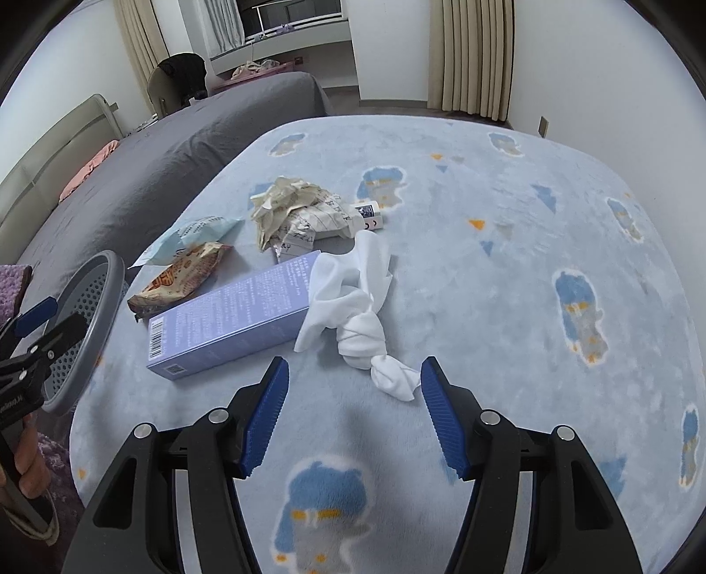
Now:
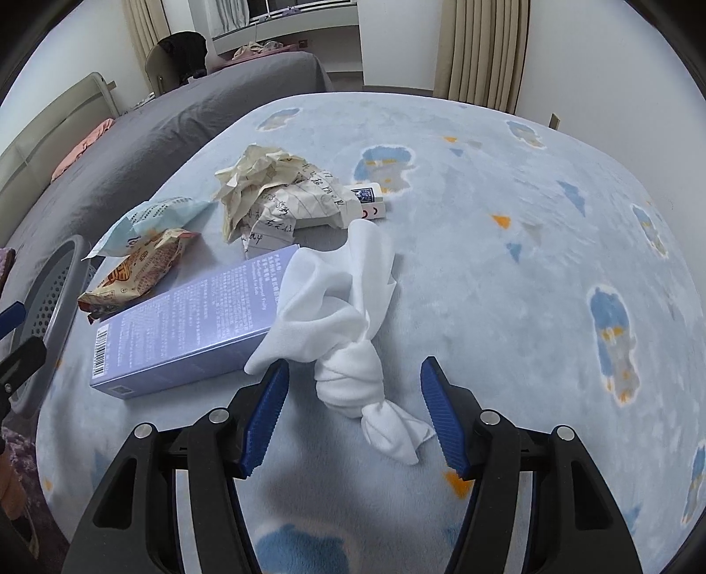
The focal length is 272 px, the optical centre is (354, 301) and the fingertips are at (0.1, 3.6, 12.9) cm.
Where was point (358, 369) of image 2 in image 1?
[367, 329]
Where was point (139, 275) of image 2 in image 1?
[184, 280]
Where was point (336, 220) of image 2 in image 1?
[345, 231]
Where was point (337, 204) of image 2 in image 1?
[346, 220]
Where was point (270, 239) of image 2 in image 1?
[296, 248]
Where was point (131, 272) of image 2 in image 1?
[176, 278]
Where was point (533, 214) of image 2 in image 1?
[506, 217]
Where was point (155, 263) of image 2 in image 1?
[199, 269]
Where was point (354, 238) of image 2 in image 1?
[360, 244]
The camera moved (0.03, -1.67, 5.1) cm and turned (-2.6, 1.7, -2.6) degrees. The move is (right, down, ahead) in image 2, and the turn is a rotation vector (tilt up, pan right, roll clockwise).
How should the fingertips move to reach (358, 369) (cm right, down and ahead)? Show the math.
Match in image 1: (367, 329)
Lens distortion: small
Without the rotation = (367, 329) rotated by (2.6, -1.7, 2.6) degrees = (358, 317)
Parallax in y = 317 - 369 = -52 px
Pixels from centre = 317 - 301 = 16 px
Depth = (focal length * move down - pixels from centre * move ahead) / parallax = (272 * (-1.67) - 16 * 5.1) / (-52) = (-454.24 - 81.6) / (-52) = -535.84 / (-52) = 10.3 cm
Right of the camera = (x - centre x) * depth / focal length = (358 - 354) * 10.3 / 272 = 0.2 cm
Down from the camera = (y - centre y) * depth / focal length = (369 - 301) * 10.3 / 272 = 2.6 cm
Offset = (right, down, depth) - fingertips = (0.2, 2.6, 10.3) - (0.1, 3.6, 12.9) = (0.1, -1.0, -2.6) cm
Between the fingers? maybe
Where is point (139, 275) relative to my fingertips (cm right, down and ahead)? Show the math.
Match in image 1: (184, 280)
Lens distortion: too large to triangulate
Depth by eye ~ 15.2 cm
Right of the camera ~ -15.7 cm
Down from the camera ~ -1.9 cm
Offset = (right, down, depth) - fingertips = (-15.7, -1.9, 15.2) - (0.1, 3.6, 12.9) = (-15.8, -5.5, 2.3) cm
Between the fingers? no
